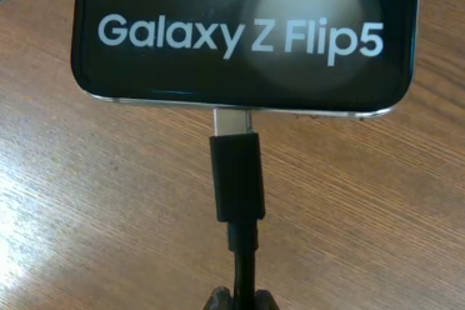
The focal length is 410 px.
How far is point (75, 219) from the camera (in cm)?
31.0
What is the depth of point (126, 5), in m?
0.08
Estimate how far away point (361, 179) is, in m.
0.27
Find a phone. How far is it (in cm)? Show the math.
Pixel: (255, 23)
Endpoints: (77, 7), (415, 28)
Size in pixels = √((415 − 77)² + (28 − 7)²) = 339 px
Physical size ≈ 7.0 cm
Distance from the camera = focal length × physical size ÷ size in pixels = 410 × 7.0 ÷ 339 = 8.5 cm
